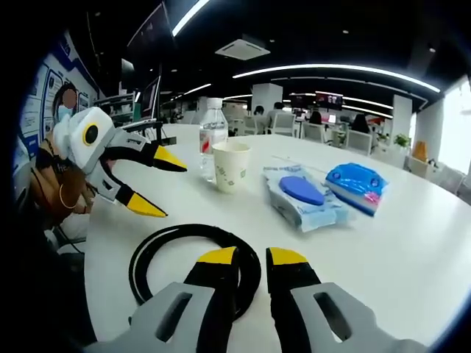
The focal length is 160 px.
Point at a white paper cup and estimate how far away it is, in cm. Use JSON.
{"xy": [231, 154], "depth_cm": 25.3}
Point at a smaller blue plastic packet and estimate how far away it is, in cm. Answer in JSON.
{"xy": [306, 217], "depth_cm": 18.7}
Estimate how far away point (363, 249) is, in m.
0.16
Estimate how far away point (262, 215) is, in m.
0.24
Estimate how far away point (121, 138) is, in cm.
16.4
